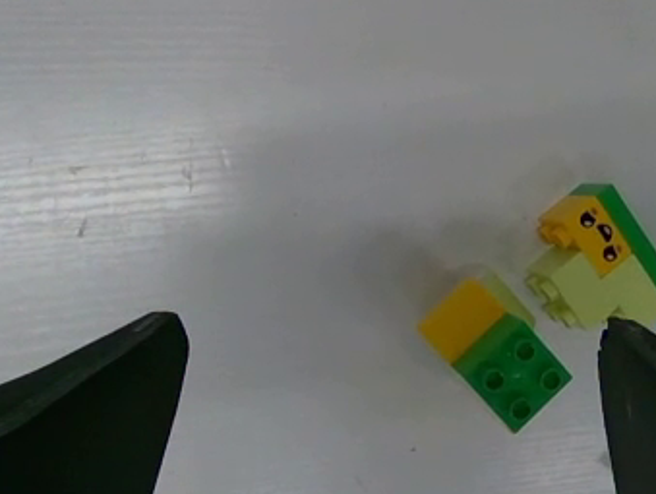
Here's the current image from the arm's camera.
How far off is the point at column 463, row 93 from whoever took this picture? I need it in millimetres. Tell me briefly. 348 mm or so.
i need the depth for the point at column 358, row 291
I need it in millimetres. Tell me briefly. 350 mm from the camera.
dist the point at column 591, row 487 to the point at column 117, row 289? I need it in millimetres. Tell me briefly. 247 mm
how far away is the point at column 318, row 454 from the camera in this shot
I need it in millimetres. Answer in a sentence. The camera is 354 mm from the point at column 318, row 454.
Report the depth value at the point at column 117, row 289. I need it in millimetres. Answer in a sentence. I'd estimate 339 mm.
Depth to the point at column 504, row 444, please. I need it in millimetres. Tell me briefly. Depth: 363 mm.
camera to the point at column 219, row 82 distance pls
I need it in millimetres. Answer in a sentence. I'd estimate 337 mm.
